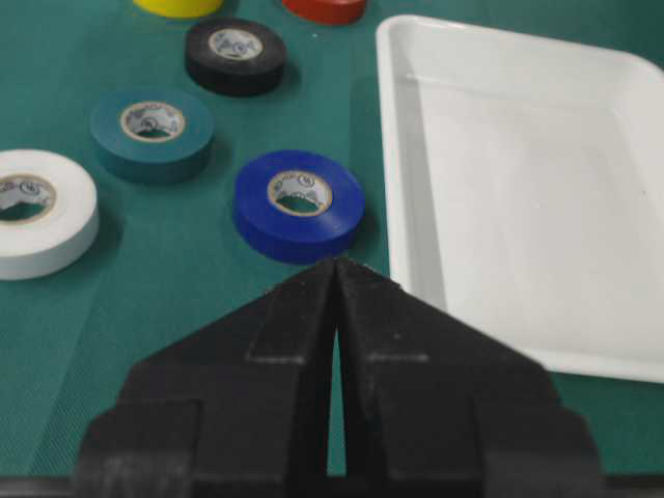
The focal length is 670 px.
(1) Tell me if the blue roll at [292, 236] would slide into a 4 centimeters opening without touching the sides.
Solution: No.
